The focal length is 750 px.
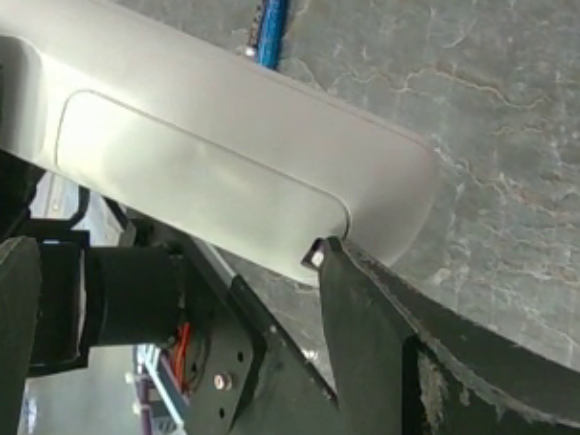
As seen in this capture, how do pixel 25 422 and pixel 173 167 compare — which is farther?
pixel 25 422

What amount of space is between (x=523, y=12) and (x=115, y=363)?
42.6 cm

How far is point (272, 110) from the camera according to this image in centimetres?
14.4

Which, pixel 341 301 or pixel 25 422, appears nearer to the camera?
pixel 341 301

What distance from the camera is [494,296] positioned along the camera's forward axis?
0.953ft

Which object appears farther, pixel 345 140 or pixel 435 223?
pixel 435 223

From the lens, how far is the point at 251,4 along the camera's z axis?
0.434m

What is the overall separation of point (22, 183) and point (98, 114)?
0.066 metres

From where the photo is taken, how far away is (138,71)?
5.48 inches

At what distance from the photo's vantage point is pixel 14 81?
0.464ft

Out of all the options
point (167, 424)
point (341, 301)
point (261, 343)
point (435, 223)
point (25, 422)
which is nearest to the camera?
point (341, 301)

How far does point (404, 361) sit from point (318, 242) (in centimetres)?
5.7

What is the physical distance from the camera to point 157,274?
0.459 metres

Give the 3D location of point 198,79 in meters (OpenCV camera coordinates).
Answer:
(-0.018, -0.026, 0.141)

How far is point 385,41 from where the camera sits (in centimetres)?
33.9

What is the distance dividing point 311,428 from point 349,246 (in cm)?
25.4

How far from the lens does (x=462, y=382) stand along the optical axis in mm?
83

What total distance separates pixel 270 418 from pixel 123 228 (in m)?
0.213

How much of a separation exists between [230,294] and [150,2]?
0.822ft

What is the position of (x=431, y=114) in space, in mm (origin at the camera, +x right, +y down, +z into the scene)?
(57, -43, 316)

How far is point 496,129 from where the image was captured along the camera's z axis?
28.9 centimetres

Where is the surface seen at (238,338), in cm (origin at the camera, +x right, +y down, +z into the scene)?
(-2.9, 6.6, 42.0)

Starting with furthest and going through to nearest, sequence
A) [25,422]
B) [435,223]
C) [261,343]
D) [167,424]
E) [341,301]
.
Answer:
[25,422]
[167,424]
[261,343]
[435,223]
[341,301]
